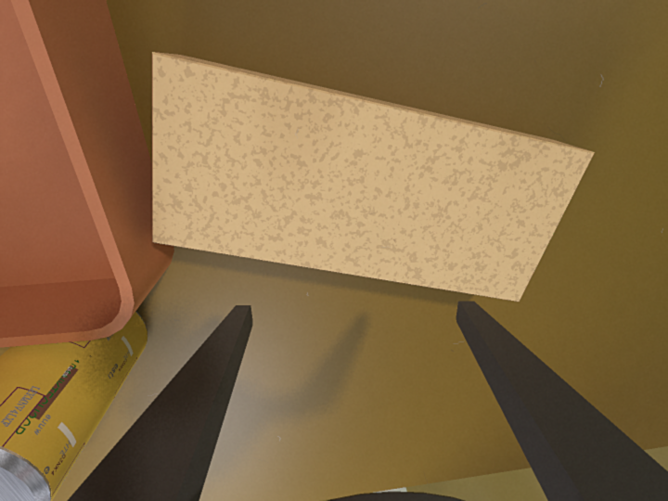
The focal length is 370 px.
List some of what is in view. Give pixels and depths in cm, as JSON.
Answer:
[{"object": "can", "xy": [57, 405], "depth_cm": 18.8}, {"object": "box", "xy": [350, 181], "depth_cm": 19.5}]

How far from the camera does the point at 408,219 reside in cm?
20.6

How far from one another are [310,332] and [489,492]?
224.2 cm

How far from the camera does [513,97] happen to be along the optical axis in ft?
0.72

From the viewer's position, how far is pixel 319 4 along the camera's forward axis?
0.636ft

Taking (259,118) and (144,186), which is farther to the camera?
(144,186)

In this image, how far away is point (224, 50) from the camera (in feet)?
0.66

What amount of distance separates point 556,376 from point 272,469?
12.41 inches

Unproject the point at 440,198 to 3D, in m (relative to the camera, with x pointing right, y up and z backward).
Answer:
(0.058, 0.028, -0.201)

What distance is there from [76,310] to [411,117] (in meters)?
0.22

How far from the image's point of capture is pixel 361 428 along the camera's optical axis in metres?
0.34

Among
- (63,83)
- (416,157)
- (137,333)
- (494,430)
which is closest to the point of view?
(63,83)

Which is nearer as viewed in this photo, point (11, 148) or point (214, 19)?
point (214, 19)

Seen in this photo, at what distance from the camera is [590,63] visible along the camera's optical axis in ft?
0.70

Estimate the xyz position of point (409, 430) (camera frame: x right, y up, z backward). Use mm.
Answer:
(70, -167, -343)

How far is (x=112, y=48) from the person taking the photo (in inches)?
7.55

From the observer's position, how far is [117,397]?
308 mm

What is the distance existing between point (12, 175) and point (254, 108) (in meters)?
0.16
